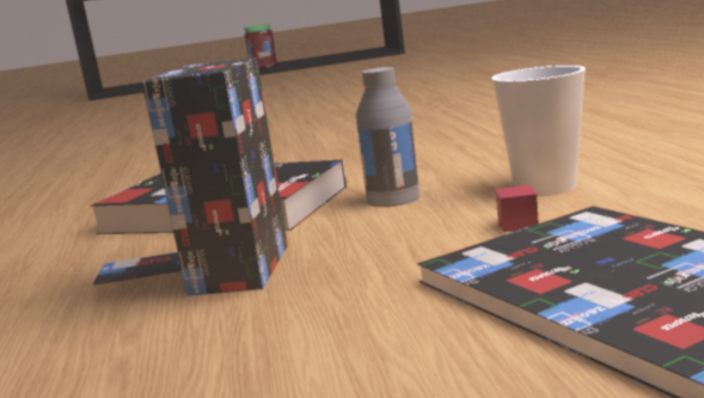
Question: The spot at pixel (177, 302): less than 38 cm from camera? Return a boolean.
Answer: False

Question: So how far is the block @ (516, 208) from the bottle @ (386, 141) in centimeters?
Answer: 15.7

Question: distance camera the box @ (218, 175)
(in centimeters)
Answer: 56.1

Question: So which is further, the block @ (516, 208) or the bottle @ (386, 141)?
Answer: bottle

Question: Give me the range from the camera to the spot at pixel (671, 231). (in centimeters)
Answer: 54.5

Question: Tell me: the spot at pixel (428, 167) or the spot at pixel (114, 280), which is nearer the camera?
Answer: spot at pixel (114, 280)

